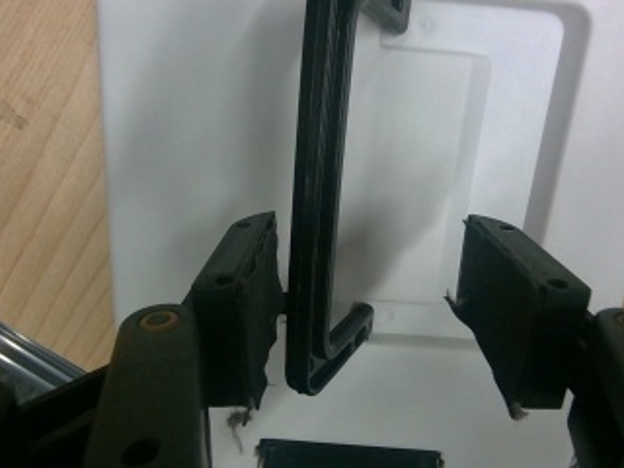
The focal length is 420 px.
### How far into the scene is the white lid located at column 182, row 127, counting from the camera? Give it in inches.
Looks like 5.4 inches.

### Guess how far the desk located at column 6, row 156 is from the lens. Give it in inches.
About 6.5 inches.

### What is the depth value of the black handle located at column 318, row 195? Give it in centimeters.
8.2 centimeters or so.

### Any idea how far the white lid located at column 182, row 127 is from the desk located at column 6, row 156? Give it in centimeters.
roughly 8.0 centimeters

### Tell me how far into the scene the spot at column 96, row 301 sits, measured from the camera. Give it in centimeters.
18.0 centimeters.

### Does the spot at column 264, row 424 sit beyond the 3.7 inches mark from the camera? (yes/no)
Yes.

